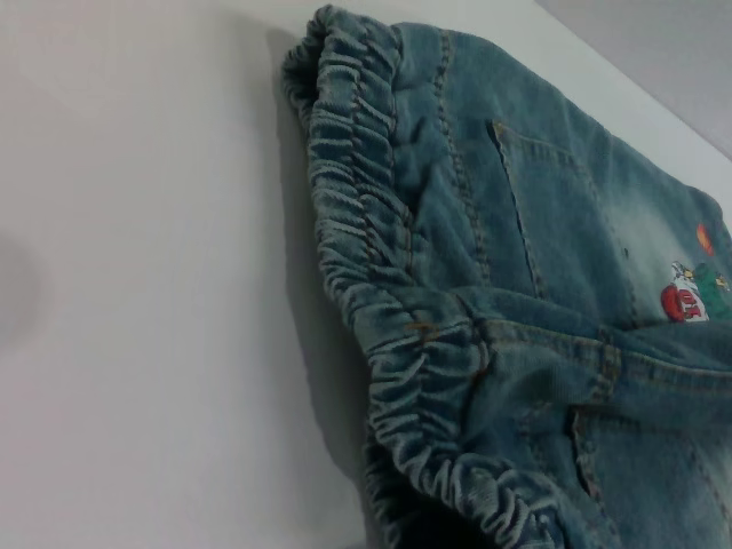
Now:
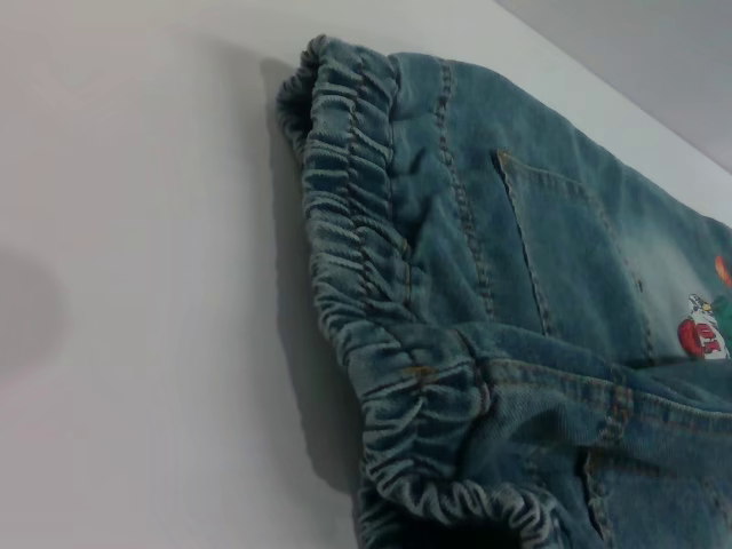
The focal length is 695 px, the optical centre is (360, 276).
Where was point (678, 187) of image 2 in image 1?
[665, 158]
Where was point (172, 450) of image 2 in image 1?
[195, 356]
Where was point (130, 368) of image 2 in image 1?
[158, 281]
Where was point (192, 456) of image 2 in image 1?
[214, 363]
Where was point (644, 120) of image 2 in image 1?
[634, 93]
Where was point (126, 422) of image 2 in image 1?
[154, 328]
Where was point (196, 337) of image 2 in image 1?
[215, 259]
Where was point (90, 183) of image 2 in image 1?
[119, 111]
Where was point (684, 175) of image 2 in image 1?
[671, 147]
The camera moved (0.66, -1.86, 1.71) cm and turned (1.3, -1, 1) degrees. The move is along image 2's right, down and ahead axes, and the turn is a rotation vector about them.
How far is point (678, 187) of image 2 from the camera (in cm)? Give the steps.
Same point in image 1: (665, 158)
Lens distortion: small
Without the rotation = (665, 158) rotated by (-1.3, 1, -1) degrees = (676, 168)
Disparity in y = 168 - 187 = -19 px
Pixels from centre = 168 - 276 = -108 px
Depth = (focal length * move down - pixels from centre * move ahead) / disparity = (695 * (-1.86) - (-108) * 1.71) / (-19) = (-1292.7 - (-184.68)) / (-19) = -1108.02 / (-19) = 58.3 cm
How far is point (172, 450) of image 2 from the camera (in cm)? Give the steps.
Same point in image 1: (195, 356)
Lens distortion: small
Without the rotation = (195, 356) rotated by (-1.3, 1, -1) degrees = (209, 374)
Disparity in y = 374 - 450 = -76 px
Pixels from centre = 374 - 276 = 98 px
Depth = (focal length * move down - pixels from centre * move ahead) / disparity = (695 * (-1.86) - 98 * 1.71) / (-76) = (-1292.7 - 167.58) / (-76) = -1460.28 / (-76) = 19.2 cm
